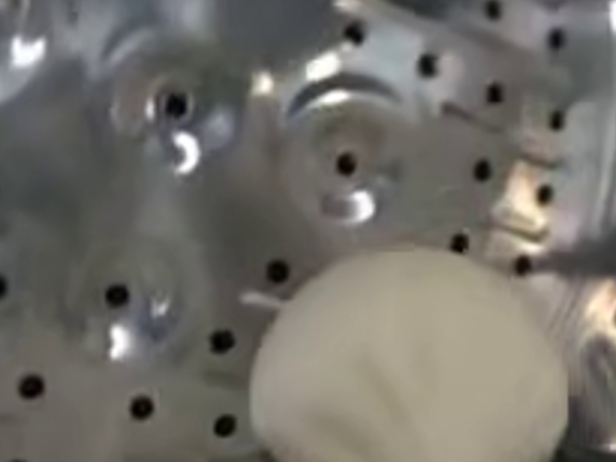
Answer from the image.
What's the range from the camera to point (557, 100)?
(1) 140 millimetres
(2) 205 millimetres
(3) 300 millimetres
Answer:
(3)
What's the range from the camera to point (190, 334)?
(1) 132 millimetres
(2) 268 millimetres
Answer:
(2)
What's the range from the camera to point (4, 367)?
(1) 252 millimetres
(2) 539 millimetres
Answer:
(1)
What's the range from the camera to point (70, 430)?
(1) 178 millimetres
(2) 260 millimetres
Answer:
(2)
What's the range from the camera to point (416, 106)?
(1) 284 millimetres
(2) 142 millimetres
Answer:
(1)
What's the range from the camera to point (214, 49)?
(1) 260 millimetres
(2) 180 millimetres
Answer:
(1)
